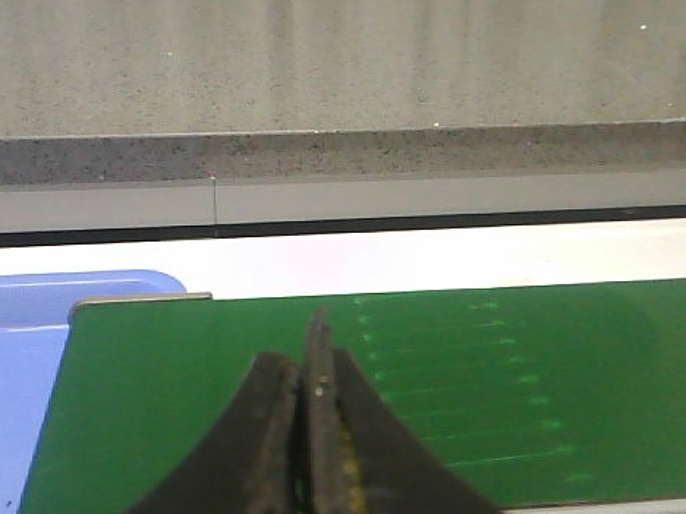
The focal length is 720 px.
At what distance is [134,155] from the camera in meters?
0.536

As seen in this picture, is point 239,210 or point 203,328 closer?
point 203,328

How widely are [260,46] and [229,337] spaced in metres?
0.426

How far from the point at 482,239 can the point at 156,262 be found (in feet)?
0.887

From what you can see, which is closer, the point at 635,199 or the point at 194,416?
the point at 194,416

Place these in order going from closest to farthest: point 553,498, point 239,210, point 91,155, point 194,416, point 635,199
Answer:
point 553,498
point 194,416
point 91,155
point 239,210
point 635,199

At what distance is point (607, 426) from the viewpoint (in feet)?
1.125

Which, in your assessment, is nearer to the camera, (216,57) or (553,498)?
(553,498)

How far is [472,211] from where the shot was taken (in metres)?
0.617

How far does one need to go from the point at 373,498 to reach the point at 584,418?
0.989ft

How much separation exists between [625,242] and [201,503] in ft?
1.992

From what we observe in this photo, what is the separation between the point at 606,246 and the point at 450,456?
350 millimetres

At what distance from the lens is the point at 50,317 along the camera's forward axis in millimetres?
476

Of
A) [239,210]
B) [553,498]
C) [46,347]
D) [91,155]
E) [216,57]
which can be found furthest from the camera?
[216,57]

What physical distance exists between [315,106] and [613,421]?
1.143ft

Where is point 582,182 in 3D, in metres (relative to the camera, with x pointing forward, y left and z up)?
(0.612, -0.198, 0.062)

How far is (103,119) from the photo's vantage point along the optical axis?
1.800 feet

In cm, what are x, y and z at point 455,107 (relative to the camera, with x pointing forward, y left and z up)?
(60.0, -9.2, 12.4)

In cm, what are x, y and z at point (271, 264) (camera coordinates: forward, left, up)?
(56.5, 5.6, -0.6)

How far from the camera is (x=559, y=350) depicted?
387 millimetres

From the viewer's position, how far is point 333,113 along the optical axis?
581 mm

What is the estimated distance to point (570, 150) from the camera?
1.936ft

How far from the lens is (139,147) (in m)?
0.533
